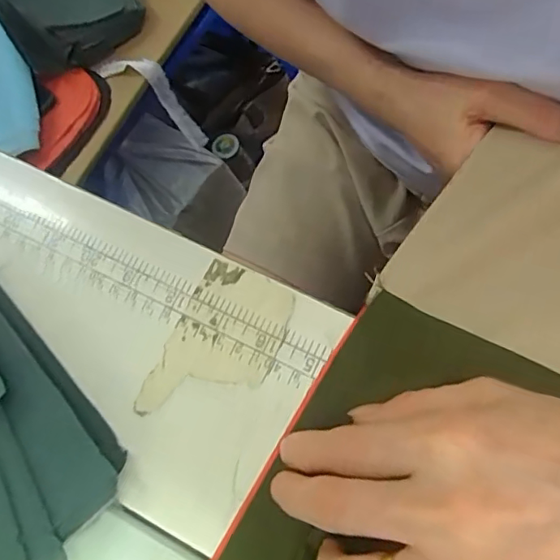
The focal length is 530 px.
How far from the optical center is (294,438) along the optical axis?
240mm

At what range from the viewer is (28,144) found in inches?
22.17

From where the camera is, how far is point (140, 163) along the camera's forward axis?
830 mm

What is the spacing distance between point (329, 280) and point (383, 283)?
199 mm

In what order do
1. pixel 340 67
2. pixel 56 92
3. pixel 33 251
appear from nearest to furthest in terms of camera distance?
pixel 33 251, pixel 340 67, pixel 56 92

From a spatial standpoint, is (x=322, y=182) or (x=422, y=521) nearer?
(x=422, y=521)

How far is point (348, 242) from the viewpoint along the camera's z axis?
45.8cm

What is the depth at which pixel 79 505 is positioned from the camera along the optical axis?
240 millimetres

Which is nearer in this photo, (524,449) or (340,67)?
(524,449)

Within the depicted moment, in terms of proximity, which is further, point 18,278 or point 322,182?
point 322,182

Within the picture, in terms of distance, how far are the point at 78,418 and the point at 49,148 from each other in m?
0.40

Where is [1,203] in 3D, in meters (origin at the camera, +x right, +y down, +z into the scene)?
(-0.151, -0.043, 0.300)

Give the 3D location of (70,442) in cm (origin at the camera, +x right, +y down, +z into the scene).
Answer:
(-9.2, 7.1, 24.8)

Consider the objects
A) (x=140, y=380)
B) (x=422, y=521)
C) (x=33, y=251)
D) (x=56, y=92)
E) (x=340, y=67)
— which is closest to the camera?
(x=422, y=521)

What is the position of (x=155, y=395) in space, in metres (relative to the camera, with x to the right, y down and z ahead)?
(-0.058, 0.054, 0.261)

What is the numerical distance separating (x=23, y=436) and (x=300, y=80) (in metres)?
0.41

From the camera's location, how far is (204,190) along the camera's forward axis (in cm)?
81.5

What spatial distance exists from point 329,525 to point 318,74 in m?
0.30

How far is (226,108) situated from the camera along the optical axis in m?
0.92

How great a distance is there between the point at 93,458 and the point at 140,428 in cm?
2.3

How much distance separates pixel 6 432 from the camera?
247 millimetres

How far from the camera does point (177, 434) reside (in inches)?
9.93
